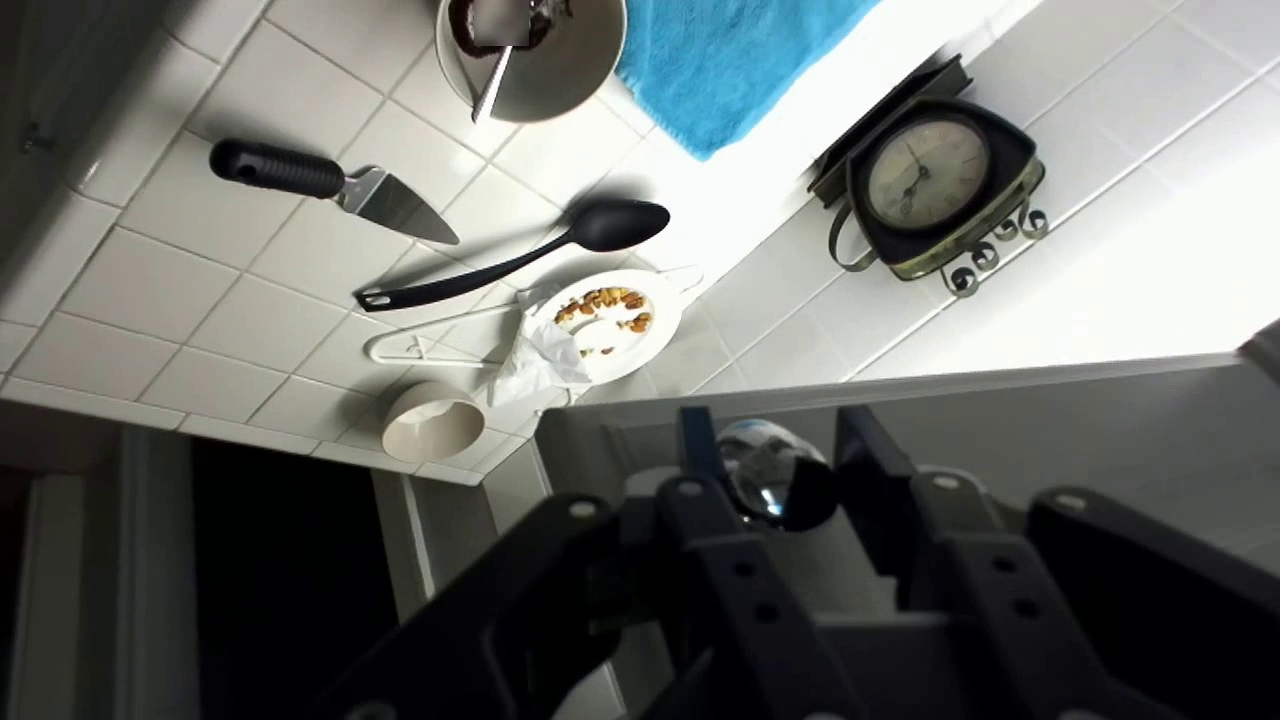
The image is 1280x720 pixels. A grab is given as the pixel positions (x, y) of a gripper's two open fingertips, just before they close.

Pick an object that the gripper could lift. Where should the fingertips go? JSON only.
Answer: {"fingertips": [[242, 187], [305, 129]]}

